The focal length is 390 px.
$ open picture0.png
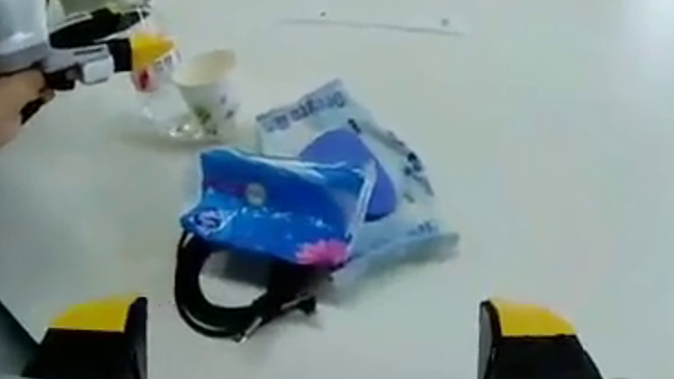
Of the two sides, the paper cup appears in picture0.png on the left.
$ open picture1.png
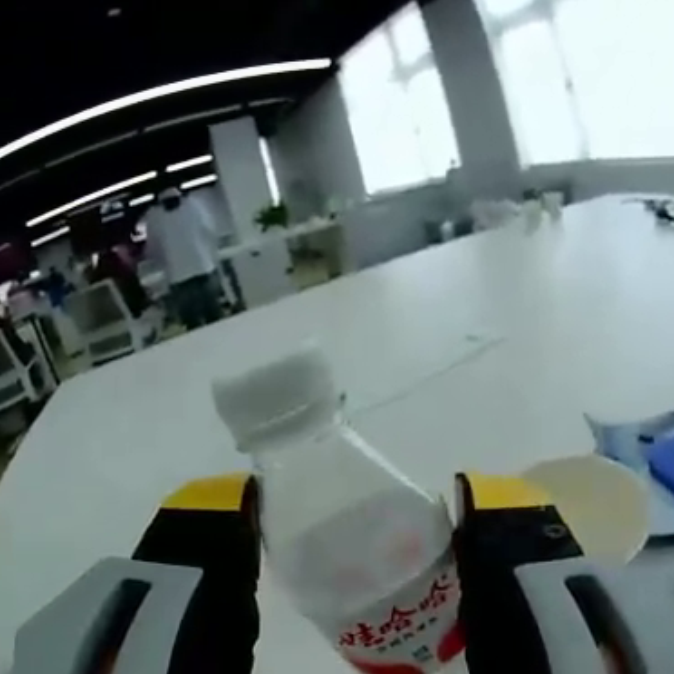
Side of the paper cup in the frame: right.
